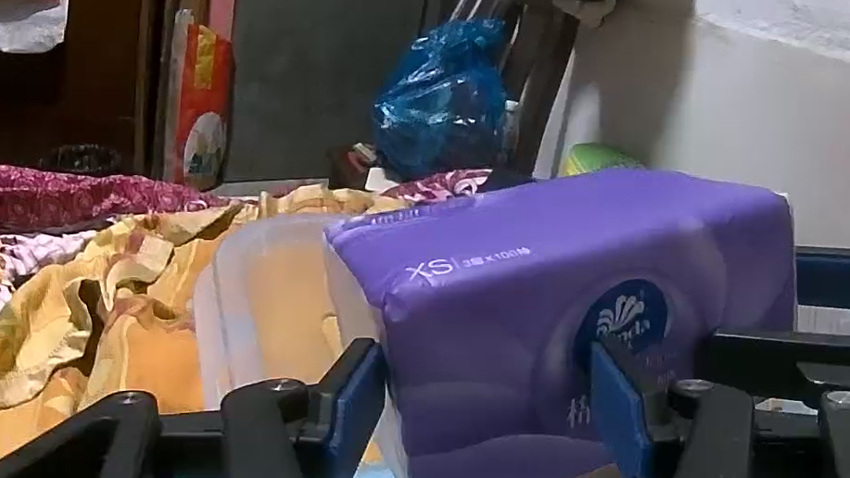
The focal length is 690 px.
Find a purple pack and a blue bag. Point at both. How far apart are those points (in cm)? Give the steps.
Purple pack: pixel (488, 297), depth ≈ 14.7 cm
Blue bag: pixel (441, 109), depth ≈ 151.2 cm
Gap in the image plane ≈ 23.9 cm
Depth gap = 151.2 − 14.7 = 136.5 cm
Total distance = √(gap in the image plane² + depth gap²) = √(23.9² + 136.5²) = 138.6 cm
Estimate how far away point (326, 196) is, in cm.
115.7
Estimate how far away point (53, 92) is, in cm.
184.4
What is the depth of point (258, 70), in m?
2.37
